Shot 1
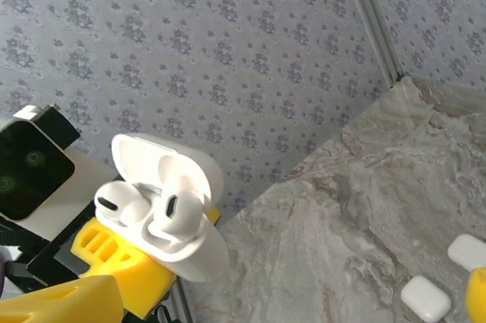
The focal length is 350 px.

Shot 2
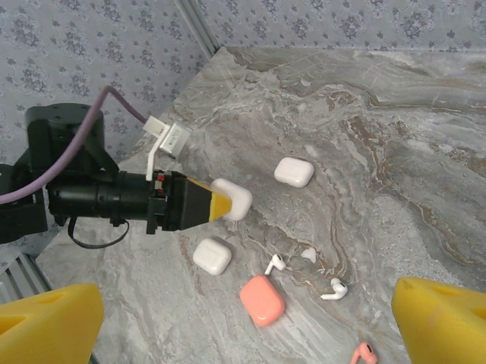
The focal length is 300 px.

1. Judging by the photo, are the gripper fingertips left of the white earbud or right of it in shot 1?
right
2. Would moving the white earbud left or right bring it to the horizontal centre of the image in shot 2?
left
